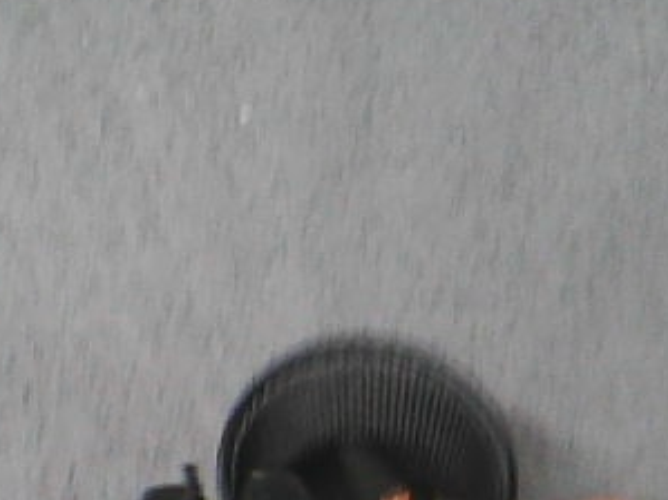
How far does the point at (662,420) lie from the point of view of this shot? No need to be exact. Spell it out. Forty-four centimetres.
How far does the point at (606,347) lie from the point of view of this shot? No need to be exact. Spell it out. Forty-five centimetres.
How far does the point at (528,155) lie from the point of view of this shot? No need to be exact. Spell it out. Fifty centimetres.
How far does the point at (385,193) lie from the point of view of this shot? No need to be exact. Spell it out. Forty-nine centimetres.
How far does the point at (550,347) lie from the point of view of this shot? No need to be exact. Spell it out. Forty-five centimetres.
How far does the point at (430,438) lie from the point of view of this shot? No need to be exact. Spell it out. Thirty-six centimetres.
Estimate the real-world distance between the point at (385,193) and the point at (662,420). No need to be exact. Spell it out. Fifteen centimetres.
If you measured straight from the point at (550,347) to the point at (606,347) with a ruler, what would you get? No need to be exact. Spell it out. Two centimetres.
